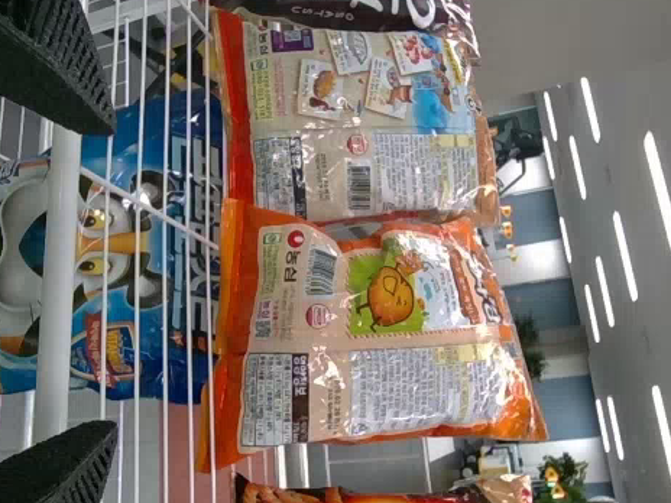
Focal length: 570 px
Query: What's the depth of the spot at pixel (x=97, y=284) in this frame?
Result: 434 millimeters
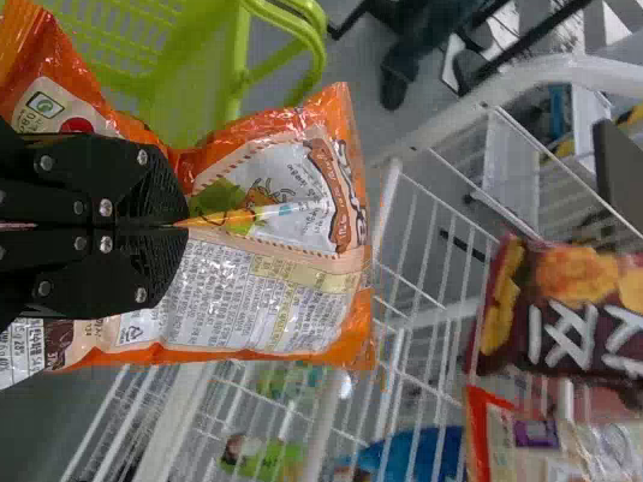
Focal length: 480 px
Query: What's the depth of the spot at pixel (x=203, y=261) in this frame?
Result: 179 millimeters
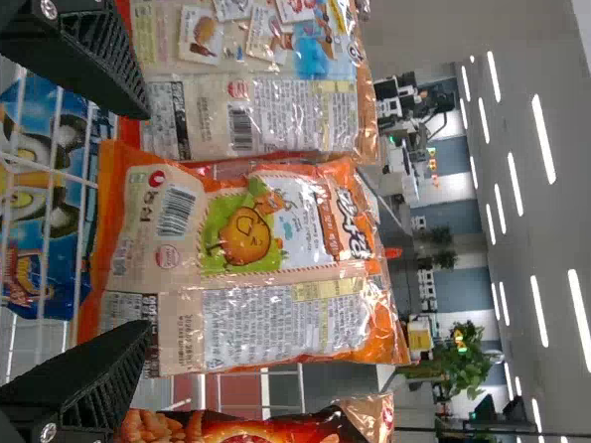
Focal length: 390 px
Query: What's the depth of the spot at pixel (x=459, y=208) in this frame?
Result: 6653 millimeters
